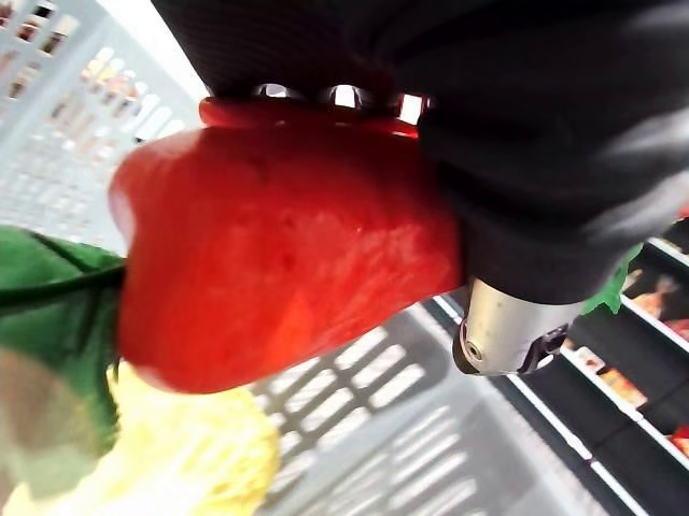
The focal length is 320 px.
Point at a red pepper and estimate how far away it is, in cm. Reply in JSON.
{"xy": [283, 228], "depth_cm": 5.7}
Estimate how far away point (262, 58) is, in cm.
6.5
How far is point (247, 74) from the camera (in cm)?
7.1
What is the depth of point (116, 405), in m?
0.064
